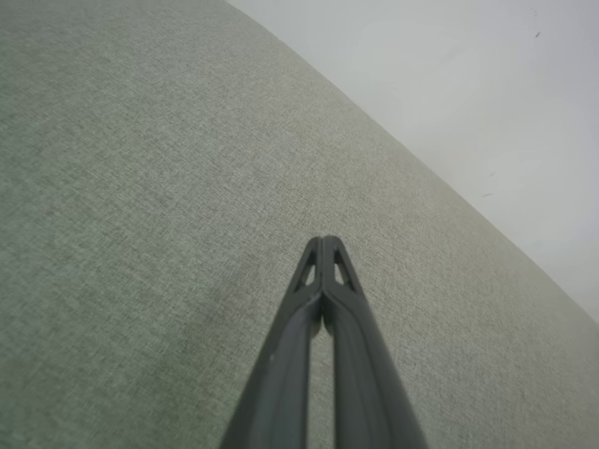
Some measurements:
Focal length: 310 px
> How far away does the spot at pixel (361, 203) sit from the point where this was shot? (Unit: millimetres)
238 millimetres
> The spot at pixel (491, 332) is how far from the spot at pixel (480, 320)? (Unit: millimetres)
15 millimetres
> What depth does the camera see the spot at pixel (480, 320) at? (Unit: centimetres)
23.6 centimetres
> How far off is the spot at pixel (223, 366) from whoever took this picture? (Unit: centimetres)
12.8 centimetres
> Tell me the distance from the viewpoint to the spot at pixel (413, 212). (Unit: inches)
11.1 inches
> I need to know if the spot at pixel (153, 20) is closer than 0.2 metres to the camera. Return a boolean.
false
